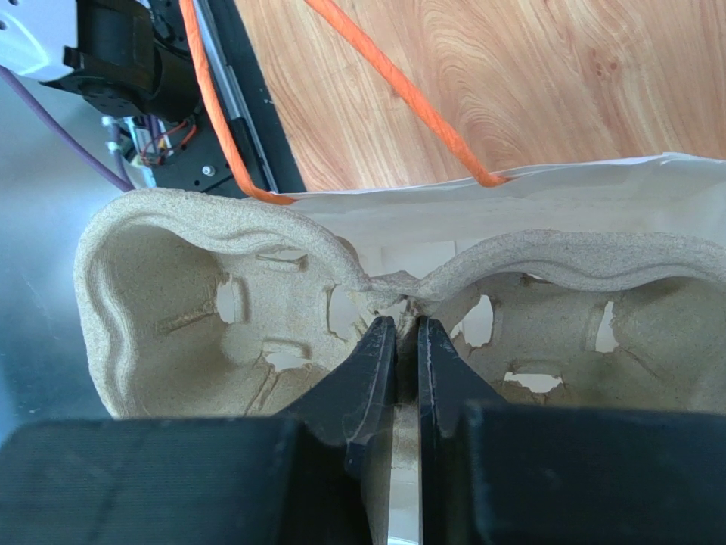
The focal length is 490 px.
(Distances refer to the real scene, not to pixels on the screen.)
direct distance pixel <461, 270>–pixel <345, 297>: 2.6 inches
pixel <461, 270> distance to camera: 4.9 inches
depth to pixel <358, 382>: 3.6 inches
camera range to pixel <181, 287>: 7.3 inches
pixel <345, 297> or pixel <665, 144> in front: pixel <345, 297>
pixel <81, 73> to pixel <237, 66> dist: 6.5 inches
pixel <665, 144> to pixel <358, 382> dist: 14.4 inches
